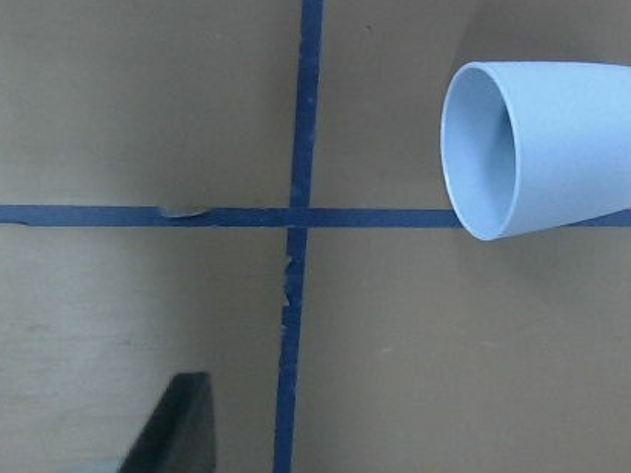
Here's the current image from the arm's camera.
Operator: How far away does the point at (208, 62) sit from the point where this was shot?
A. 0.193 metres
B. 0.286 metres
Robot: B. 0.286 metres
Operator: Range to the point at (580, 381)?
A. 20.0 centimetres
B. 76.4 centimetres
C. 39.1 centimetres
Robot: C. 39.1 centimetres
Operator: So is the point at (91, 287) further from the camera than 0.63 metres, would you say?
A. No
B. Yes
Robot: A. No
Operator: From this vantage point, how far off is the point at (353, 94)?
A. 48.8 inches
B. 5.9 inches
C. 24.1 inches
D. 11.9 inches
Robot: D. 11.9 inches
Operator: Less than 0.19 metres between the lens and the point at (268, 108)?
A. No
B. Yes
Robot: A. No
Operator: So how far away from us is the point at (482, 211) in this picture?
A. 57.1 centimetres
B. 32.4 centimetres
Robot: B. 32.4 centimetres
